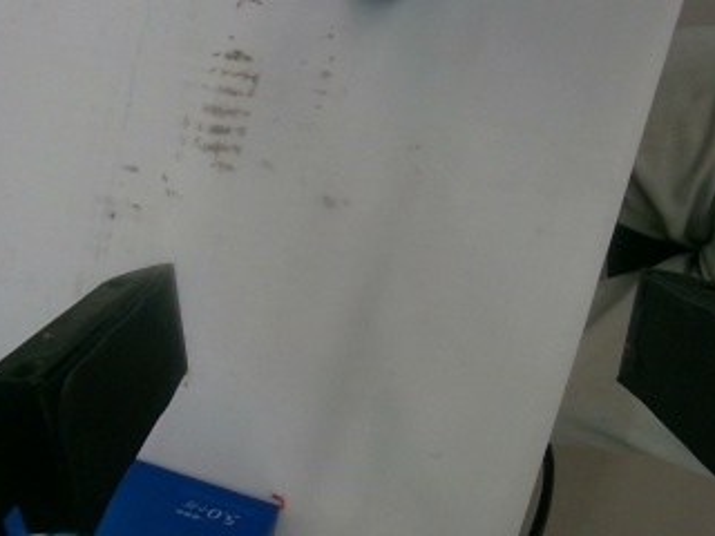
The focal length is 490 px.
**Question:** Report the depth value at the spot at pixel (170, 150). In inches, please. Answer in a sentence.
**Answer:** From the lens, the spot at pixel (170, 150) is about 11.6 inches away.

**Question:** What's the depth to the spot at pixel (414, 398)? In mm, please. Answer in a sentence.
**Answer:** The camera is separated from the spot at pixel (414, 398) by 289 millimeters.

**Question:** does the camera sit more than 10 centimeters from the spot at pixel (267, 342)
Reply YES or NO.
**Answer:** YES.

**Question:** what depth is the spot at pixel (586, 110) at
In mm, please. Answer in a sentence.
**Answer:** From the viewpoint of this photo, the spot at pixel (586, 110) is 273 millimeters away.

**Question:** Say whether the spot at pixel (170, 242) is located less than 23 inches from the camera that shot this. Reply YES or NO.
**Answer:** YES.

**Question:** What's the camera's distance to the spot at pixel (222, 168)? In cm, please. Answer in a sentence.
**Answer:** The spot at pixel (222, 168) is at a depth of 29.2 centimeters.

